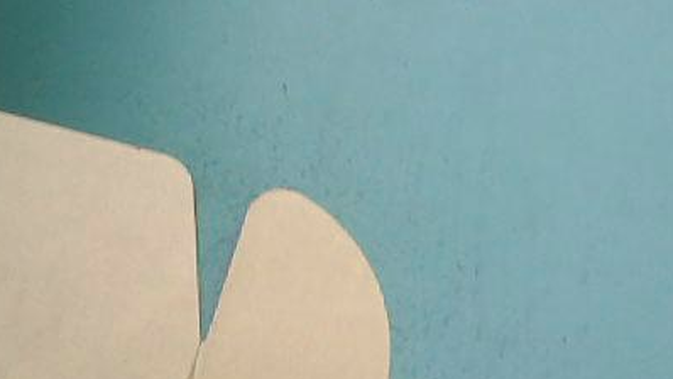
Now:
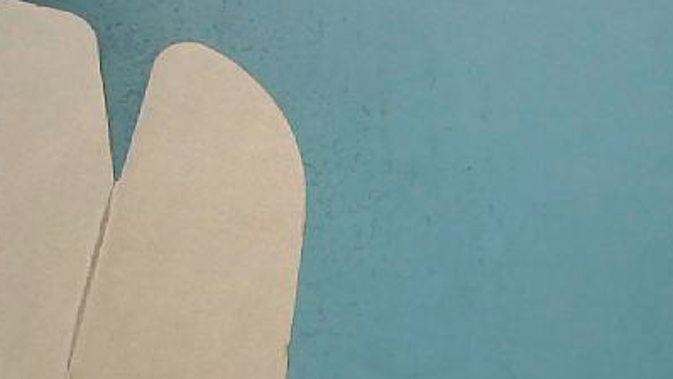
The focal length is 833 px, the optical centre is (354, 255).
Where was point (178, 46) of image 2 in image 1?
[272, 193]
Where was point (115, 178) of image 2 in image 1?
[202, 338]
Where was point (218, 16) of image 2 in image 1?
[314, 154]
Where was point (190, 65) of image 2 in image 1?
[283, 214]
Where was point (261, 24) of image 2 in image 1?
[356, 164]
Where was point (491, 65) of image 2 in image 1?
[595, 216]
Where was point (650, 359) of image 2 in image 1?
out of view
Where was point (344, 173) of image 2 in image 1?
[431, 339]
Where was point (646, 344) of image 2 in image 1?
out of view
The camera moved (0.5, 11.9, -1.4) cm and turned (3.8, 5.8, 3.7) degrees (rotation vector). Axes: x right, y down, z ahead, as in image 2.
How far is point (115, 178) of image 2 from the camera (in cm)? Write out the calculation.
Same point in image 1: (202, 338)
Lens distortion: small
With the camera's turn undone = (202, 338) rotated by (-3.8, -5.8, -3.7) degrees = (119, 410)
Parallax in y = 410 - 178 = 232 px
Pixels from centre = 410 - 255 = 155 px
Depth = (focal length * move down - pixels from centre * move ahead) / parallax = (833 * 11.9 - 155 * (-1.4)) / 232 = (9912.7 - (-217)) / 232 = 10129.7 / 232 = 43.7 cm
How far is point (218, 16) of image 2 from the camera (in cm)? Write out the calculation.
Same point in image 1: (314, 154)
Lens distortion: small
With the camera's turn undone = (314, 154) rotated by (-3.8, -5.8, -3.7) degrees = (225, 214)
Parallax in y = 214 - 16 = 198 px
Pixels from centre = 214 - 255 = -41 px
Depth = (focal length * move down - pixels from centre * move ahead) / parallax = (833 * 11.9 - (-41) * (-1.4)) / 198 = (9912.7 - 57.4) / 198 = 9855.3 / 198 = 49.8 cm
